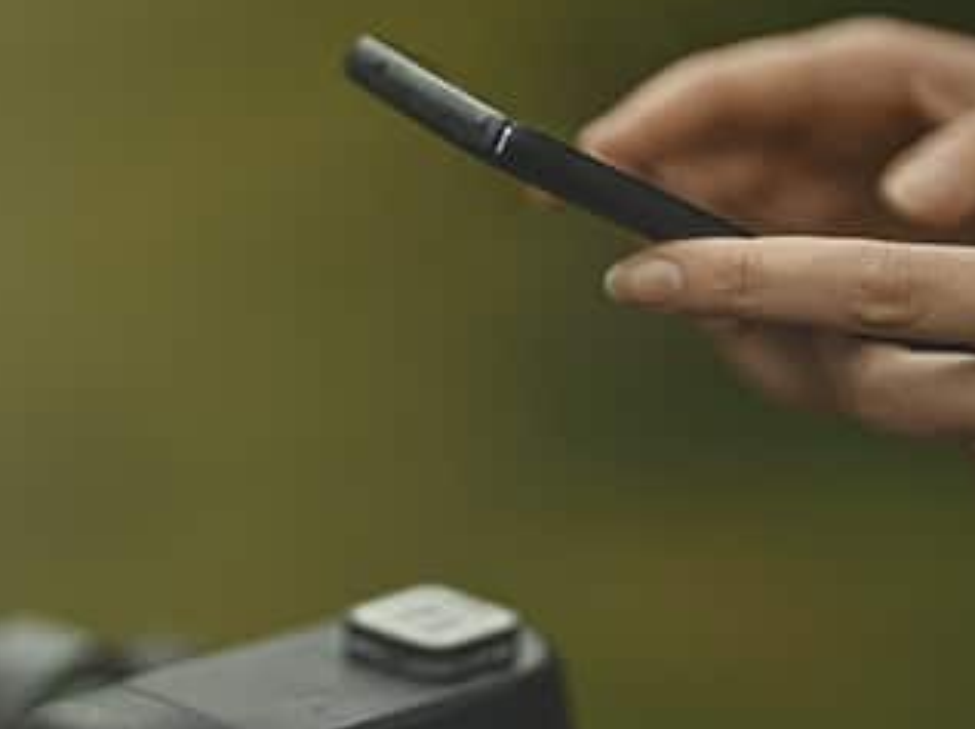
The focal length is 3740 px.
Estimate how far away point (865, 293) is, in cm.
70.6
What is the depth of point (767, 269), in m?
0.71
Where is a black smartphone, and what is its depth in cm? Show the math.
Position in the image: (527, 149)
Endpoints: (346, 56), (745, 235)
Apparent size = sqrt((745 - 346)^2 + (235 - 56)^2) = 437 px
Actual size: about 8.5 cm
Distance from the camera = focal length * actual size / apparent size = 3740 * 8.5 / 437 = 72.7 cm
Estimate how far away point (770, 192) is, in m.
0.95
